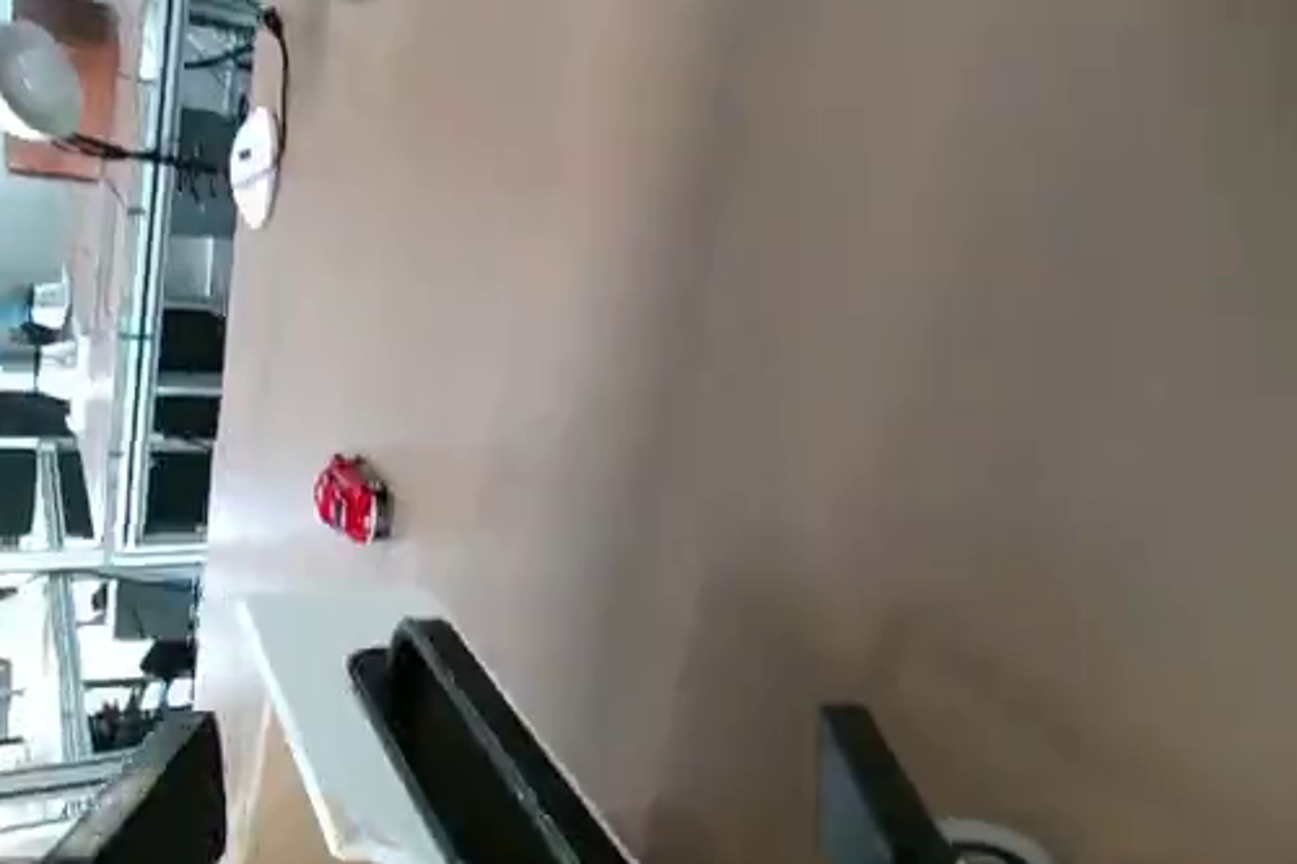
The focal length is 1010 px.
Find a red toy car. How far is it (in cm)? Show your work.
Pixel: (351, 494)
Edges: (352, 457), (352, 538)
Size in the image = 538 - 457 = 81 px
True size ≈ 6.9 cm
Distance = focal length · true size / size in the image = 1010 · 6.9 / 81 = 86.0 cm
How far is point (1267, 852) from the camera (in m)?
0.243
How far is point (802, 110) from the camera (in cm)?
39.8
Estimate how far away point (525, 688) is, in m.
0.577
